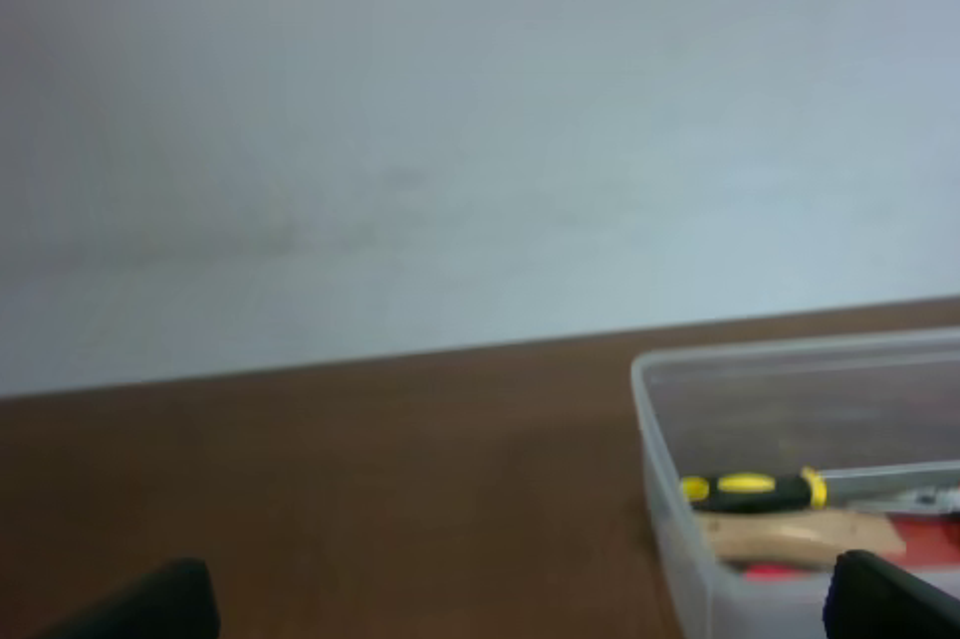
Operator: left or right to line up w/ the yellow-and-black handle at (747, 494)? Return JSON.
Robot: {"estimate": "right"}
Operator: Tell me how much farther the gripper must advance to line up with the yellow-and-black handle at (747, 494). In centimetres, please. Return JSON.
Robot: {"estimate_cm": 24.4}
